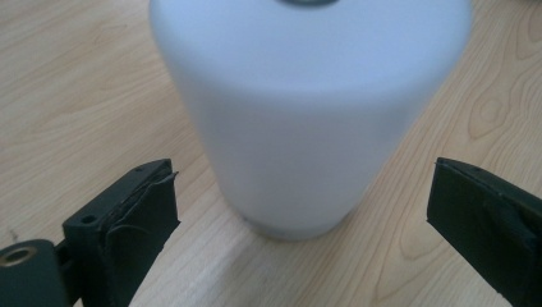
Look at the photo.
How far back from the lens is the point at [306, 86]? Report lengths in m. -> The depth is 0.065 meters.
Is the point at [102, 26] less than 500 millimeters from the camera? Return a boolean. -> true
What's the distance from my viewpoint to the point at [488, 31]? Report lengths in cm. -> 24.1 centimeters from the camera.
